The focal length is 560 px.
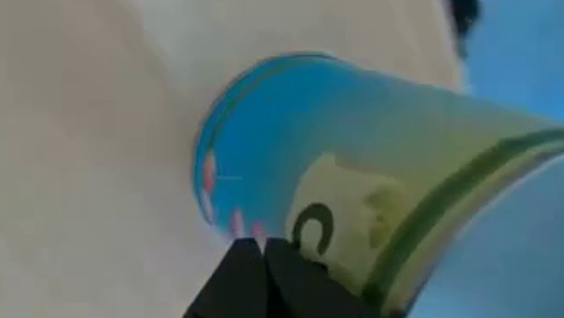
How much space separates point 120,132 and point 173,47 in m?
0.028

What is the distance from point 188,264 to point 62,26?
0.082 metres

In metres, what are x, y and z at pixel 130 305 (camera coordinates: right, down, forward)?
(-0.048, 0.047, 0.170)

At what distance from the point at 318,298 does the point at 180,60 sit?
95 millimetres

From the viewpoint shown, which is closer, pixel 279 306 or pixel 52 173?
pixel 279 306

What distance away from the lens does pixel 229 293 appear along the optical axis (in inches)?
3.00

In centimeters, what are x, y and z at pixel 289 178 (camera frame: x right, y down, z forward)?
(0.1, 0.4, 12.1)

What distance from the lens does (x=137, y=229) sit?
0.163 metres

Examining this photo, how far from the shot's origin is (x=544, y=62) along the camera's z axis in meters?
1.577

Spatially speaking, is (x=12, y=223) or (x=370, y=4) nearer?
(x=12, y=223)

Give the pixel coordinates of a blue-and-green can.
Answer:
(421, 231)

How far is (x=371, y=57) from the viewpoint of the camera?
177 millimetres

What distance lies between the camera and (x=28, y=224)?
0.486 feet

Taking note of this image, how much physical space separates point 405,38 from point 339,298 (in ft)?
0.394

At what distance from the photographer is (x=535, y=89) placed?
1594mm

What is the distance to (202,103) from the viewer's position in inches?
6.26

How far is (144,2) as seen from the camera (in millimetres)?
143

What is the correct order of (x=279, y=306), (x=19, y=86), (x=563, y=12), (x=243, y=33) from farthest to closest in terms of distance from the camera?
(x=563, y=12) → (x=243, y=33) → (x=19, y=86) → (x=279, y=306)
